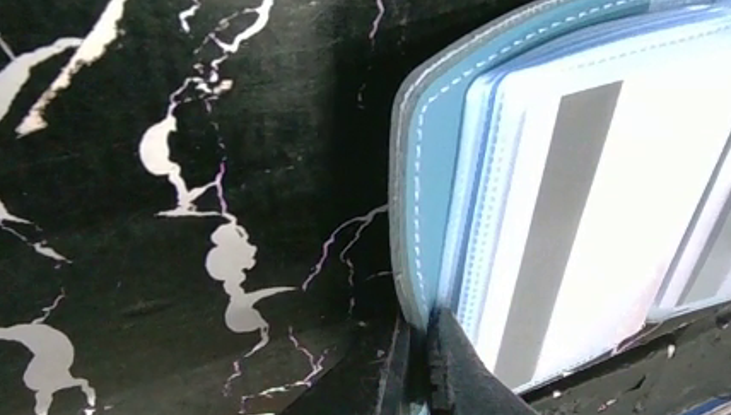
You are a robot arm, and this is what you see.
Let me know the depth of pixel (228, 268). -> 12.9 cm, roughly.
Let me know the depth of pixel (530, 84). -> 10.9 cm, roughly.
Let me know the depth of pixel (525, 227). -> 13.1 cm, roughly.
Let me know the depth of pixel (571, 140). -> 12.1 cm, roughly.
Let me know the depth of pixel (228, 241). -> 12.5 cm, roughly.
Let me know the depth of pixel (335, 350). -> 15.9 cm, roughly.
